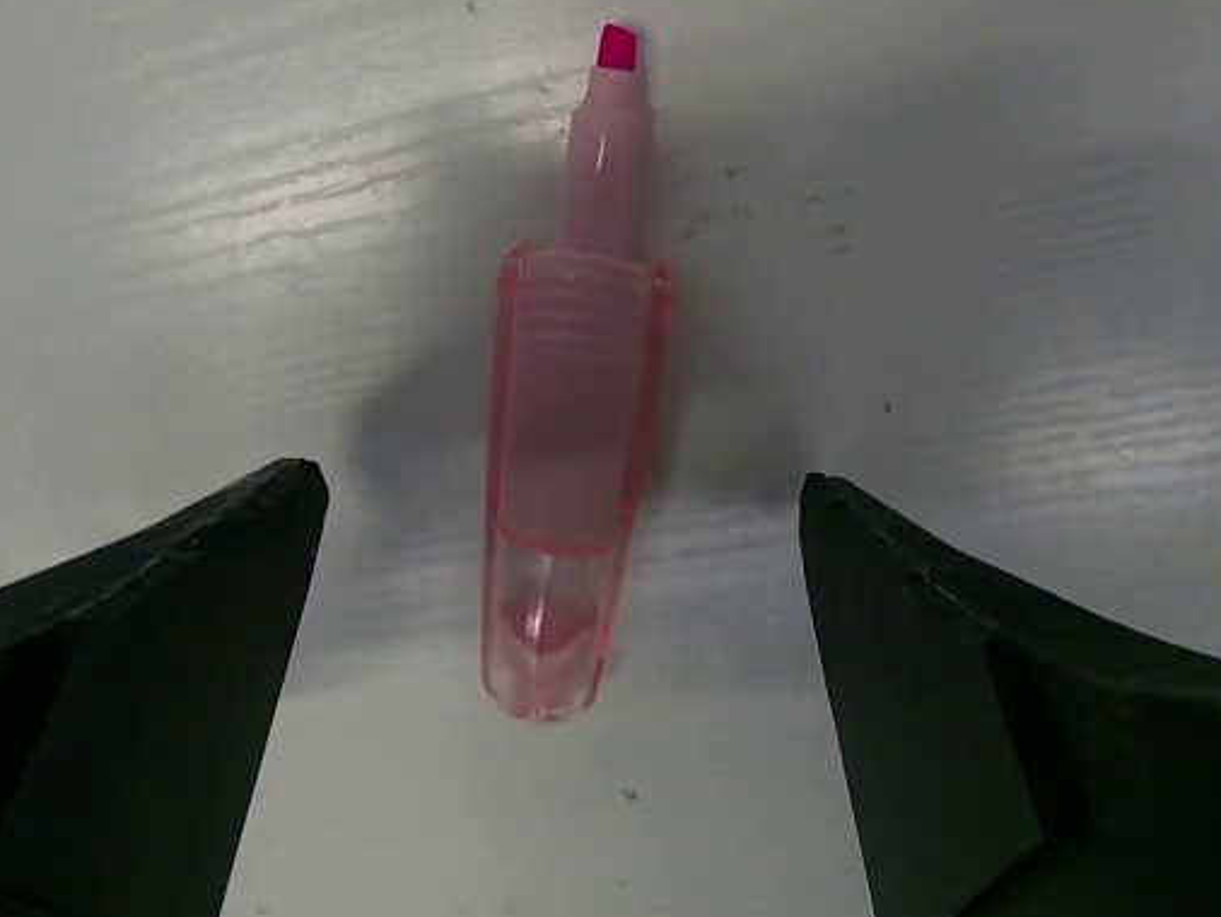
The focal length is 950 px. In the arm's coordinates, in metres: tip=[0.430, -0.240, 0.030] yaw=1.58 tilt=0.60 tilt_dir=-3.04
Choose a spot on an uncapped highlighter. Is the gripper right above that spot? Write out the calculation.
Uncapped highlighter: at (565, 495)
Spot straight below the gripper: (557, 480)
Offset right in the picture ≈ 0.001 m
Offset up in the picture ≈ -0.003 m
Picture right, in the arm's axes = (cos(yaw), sin(yaw)) = (cos(1.58), sin(1.58)) = (-0.009, 1.000)
Picture up, in the arm's axes = (-sin(yaw), cos(yaw)) = (-1.000, -0.009)
Move = offset right * picture right + offset up * picture up = 0.001 * (-0.009, 1.000) + (-0.003) * (-1.000, -0.009) = (0.003, 0.001) m
Goal = tip + move = (0.430, -0.240) + (0.003, 0.001) = (0.433, -0.239) m
Length of the move = sqrt(0.003^2 + 0.001^2) = 0.003 m
Lined up (within 0.02 m)? 0.003 < 0.02, so yes
